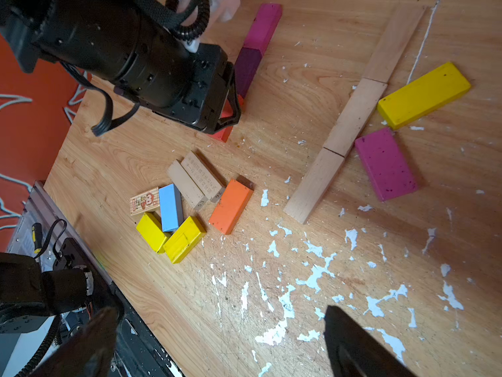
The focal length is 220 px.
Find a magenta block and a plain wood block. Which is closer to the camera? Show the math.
Magenta block: at (384, 163), depth ~ 20.6 cm
Plain wood block: at (305, 198), depth ~ 23.4 cm
Compare the depths: 20.6 < 23.4
Closer to the camera: magenta block
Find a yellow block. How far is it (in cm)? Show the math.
Pixel: (442, 85)
Endpoints: (415, 80), (432, 111)
Size in pixels = sqrt((432 - 415)**2 + (111 - 80)**2) = 35 px
Actual size ~ 3.1 cm
Depth = focal length * actual size / size in pixels = 220 * 3.1 / 35 = 19.5 cm
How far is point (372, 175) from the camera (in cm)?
21.0
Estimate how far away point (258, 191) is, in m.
0.27
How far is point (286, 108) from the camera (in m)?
0.27
